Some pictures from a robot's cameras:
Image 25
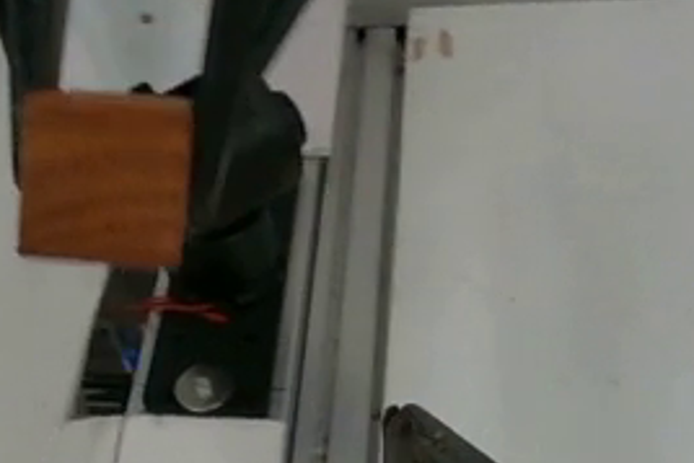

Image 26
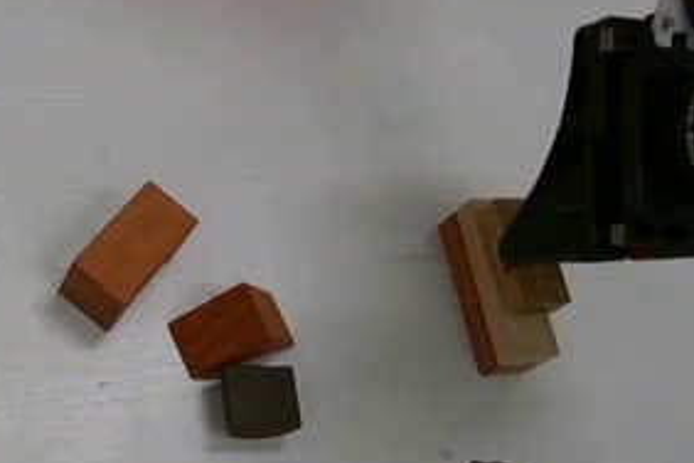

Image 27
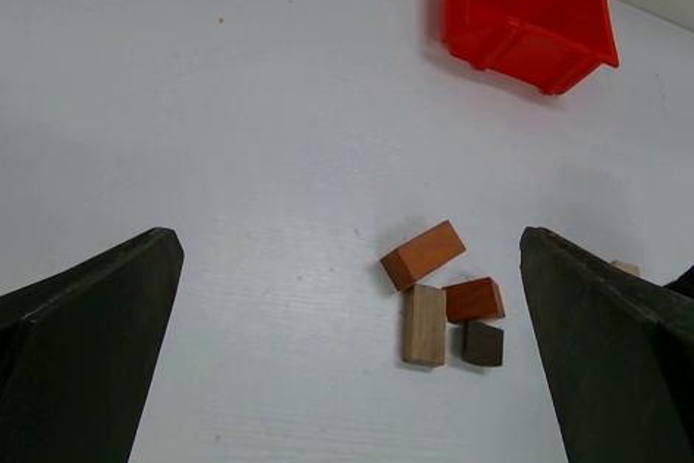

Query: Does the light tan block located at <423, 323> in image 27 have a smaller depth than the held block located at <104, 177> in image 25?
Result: No
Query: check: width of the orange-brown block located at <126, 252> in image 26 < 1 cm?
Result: No
